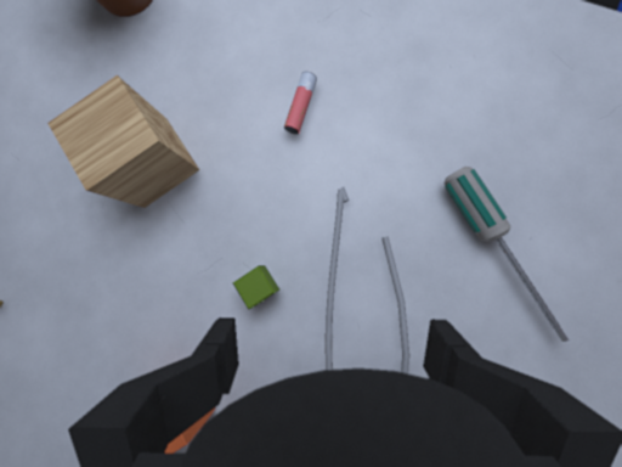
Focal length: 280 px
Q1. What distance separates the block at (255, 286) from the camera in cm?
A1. Its depth is about 20.7 cm.

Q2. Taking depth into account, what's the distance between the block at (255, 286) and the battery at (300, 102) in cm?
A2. Just about 15.2 cm.

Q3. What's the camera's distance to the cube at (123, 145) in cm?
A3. The depth is 18.9 cm.

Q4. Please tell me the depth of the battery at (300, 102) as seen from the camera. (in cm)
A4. Maybe 23.0 cm.

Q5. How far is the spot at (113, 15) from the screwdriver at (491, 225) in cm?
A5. I get 38.6 cm.

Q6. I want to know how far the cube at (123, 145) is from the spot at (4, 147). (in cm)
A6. approx 18.0 cm

